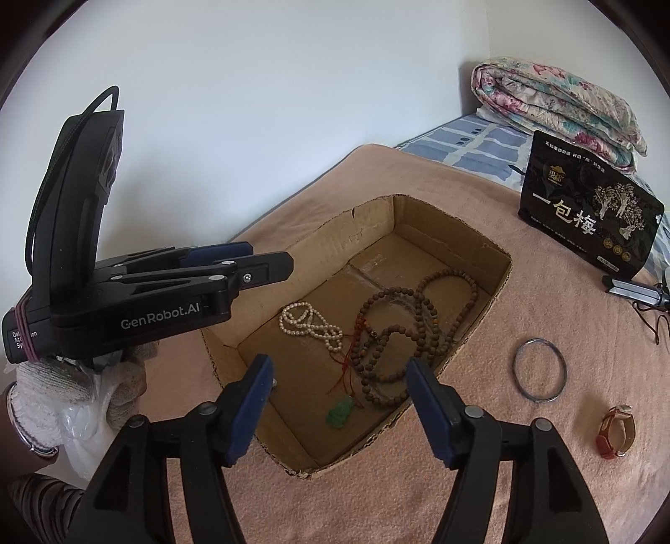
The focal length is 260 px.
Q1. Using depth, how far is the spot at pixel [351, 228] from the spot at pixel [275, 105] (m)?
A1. approximately 0.256 m

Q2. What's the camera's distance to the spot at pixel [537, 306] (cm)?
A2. approximately 23.0 cm

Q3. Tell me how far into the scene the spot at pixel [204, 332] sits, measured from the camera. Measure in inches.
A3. approximately 8.1 in

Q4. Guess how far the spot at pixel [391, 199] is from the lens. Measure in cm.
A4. approximately 28.9 cm

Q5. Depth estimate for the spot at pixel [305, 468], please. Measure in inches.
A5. approximately 6.0 in

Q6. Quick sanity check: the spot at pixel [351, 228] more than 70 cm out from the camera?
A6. no

